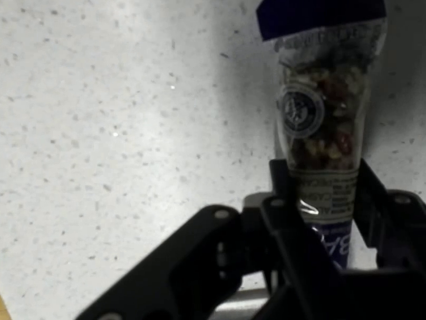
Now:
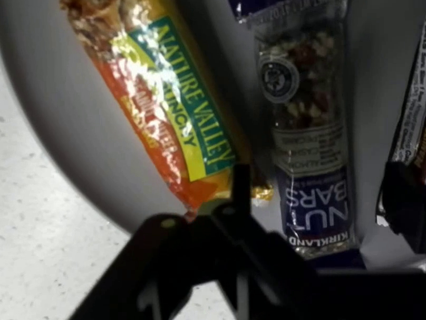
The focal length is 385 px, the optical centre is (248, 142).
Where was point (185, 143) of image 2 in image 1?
out of view
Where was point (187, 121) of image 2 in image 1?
out of view
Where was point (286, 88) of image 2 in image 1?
moved
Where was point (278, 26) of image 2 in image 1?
moved
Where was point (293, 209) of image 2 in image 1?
out of view
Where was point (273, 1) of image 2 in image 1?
moved
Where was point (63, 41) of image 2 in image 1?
out of view
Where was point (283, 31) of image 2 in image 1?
moved
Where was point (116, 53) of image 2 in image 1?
out of view
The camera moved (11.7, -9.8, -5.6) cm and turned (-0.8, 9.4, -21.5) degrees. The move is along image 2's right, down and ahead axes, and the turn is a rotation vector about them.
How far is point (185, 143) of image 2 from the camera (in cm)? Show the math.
Match in image 1: out of view, so can't triangulate
Depth by eye ≈ 16.1 cm
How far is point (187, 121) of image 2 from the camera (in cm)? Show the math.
Match in image 1: out of view, so can't triangulate
Depth by eye ≈ 15.7 cm
